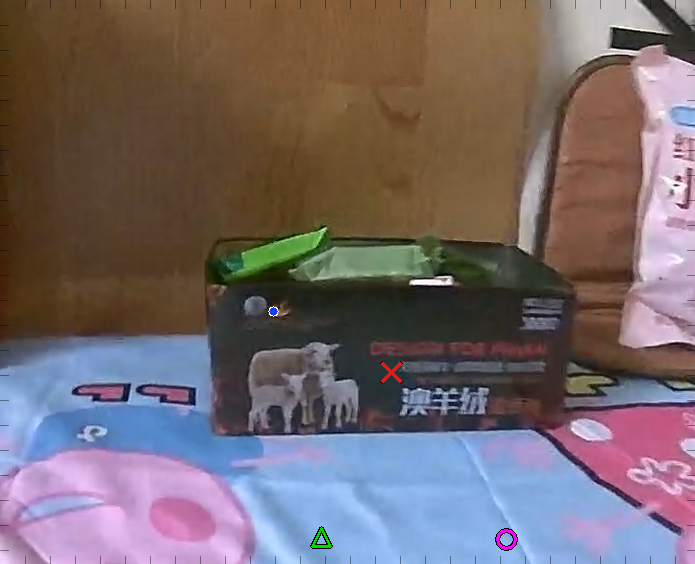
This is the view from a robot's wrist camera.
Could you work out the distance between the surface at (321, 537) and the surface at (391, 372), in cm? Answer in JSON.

{"estimate_cm": 11.1}

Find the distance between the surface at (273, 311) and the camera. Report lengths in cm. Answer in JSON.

{"estimate_cm": 37.7}

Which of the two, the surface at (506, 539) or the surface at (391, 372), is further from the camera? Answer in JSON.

{"estimate": "surface at (391, 372)"}

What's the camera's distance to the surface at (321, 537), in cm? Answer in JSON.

{"estimate_cm": 30.8}

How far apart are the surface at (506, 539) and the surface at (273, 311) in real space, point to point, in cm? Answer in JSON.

{"estimate_cm": 15.8}

